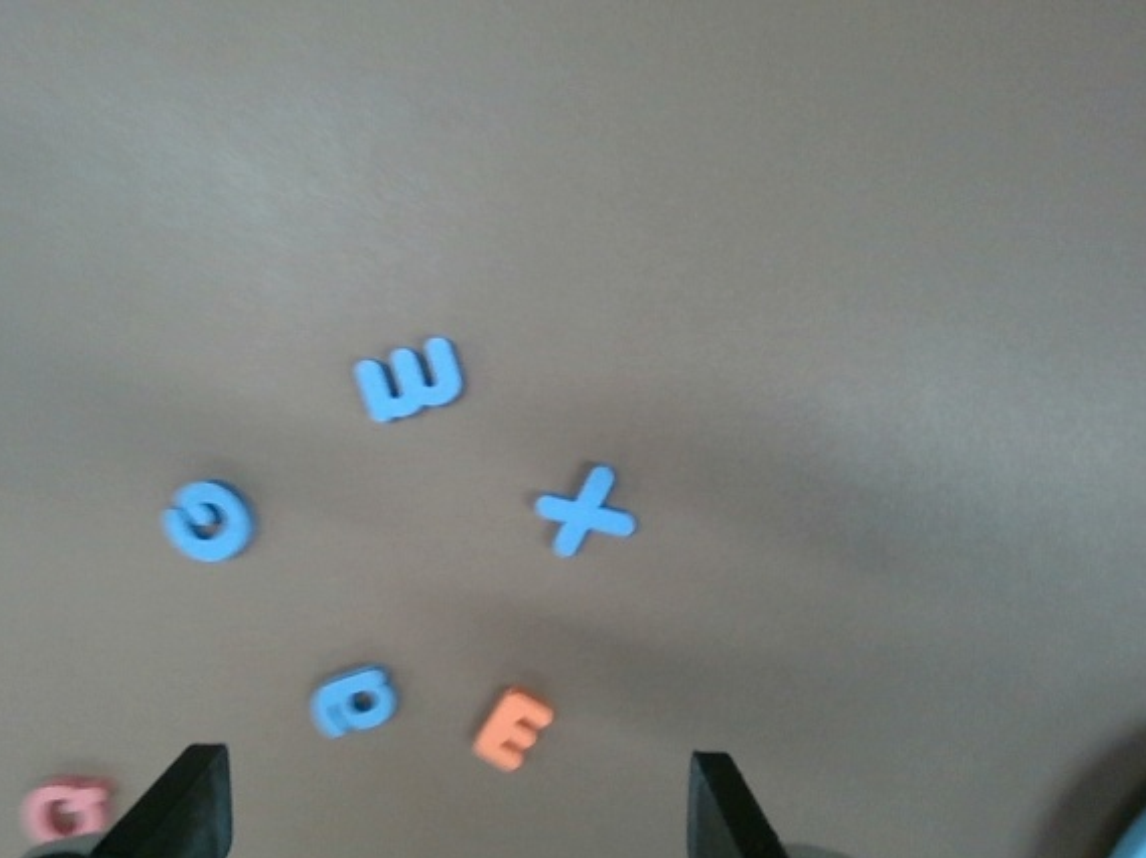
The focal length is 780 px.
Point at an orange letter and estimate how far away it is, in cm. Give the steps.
Position in the image: (518, 716)
Endpoints: (489, 716), (533, 744)
Apparent span = sqrt((533 - 489)**2 + (744 - 716)**2) = 52 px
Physical span ~ 2.2 cm
Depth = focal length * physical span / apparent span = 780 * 2.2 / 52 = 33.0 cm
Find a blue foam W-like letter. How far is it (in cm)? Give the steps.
Position in the image: (411, 391)
Endpoints: (360, 396), (458, 364)
Apparent span = sqrt((458 - 360)**2 + (396 - 364)**2) = 103 px
Physical span ~ 3.9 cm
Depth = focal length * physical span / apparent span = 780 * 3.9 / 103 = 29.5 cm
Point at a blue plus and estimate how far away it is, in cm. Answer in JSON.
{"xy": [577, 514], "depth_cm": 30.3}
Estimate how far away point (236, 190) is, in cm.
28.9
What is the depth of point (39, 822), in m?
0.339
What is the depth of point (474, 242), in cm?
29.0
